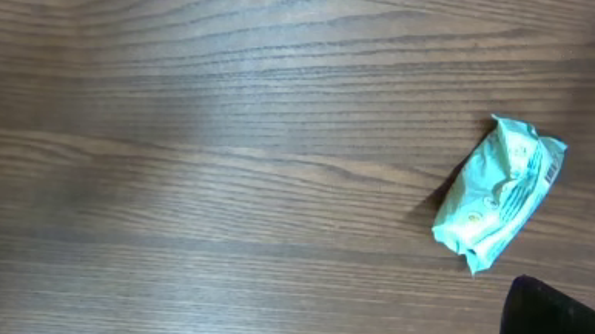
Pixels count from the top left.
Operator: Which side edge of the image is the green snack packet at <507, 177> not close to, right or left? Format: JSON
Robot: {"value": "left"}
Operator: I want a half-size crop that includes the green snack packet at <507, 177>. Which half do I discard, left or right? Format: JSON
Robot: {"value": "left"}
